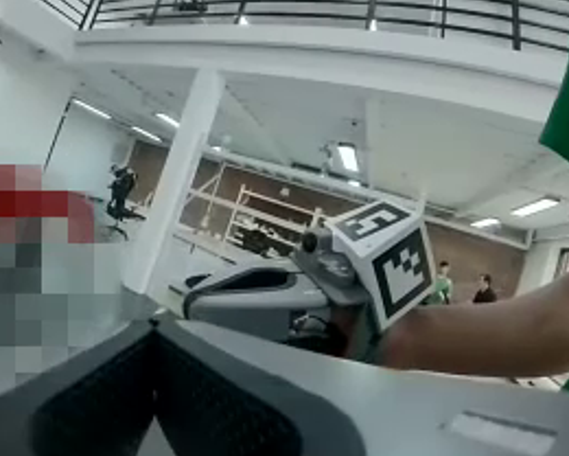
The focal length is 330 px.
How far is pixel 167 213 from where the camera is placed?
9.717 feet

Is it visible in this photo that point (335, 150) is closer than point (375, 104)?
No

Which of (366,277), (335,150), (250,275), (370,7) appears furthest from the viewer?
(335,150)

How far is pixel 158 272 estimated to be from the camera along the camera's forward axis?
312.6 centimetres

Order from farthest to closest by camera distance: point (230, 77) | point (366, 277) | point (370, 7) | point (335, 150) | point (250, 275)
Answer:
point (335, 150)
point (230, 77)
point (370, 7)
point (250, 275)
point (366, 277)

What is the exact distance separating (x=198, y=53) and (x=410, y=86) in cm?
200.2

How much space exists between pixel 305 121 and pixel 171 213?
2.625 metres

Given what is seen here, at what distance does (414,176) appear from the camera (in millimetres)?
5524

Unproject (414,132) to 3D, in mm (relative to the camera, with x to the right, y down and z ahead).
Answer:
(1543, -1033, 3897)

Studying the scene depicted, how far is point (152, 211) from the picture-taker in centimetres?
299.7

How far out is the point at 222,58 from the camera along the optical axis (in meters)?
2.905

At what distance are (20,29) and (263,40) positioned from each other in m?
3.018

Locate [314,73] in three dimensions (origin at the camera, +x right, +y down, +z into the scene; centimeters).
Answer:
(30.5, -126.0, 267.7)

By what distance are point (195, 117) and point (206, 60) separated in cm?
61.2

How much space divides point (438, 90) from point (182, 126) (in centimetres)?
222.0

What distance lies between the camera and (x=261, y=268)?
0.313 metres

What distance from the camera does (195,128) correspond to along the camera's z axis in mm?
2947

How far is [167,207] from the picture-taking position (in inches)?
116.71

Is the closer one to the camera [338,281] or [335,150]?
[338,281]

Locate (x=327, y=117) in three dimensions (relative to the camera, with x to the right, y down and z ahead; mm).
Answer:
(606, -1412, 4351)

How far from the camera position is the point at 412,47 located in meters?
2.435

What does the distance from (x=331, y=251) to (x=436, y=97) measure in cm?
262.6

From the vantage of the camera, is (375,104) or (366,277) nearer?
(366,277)
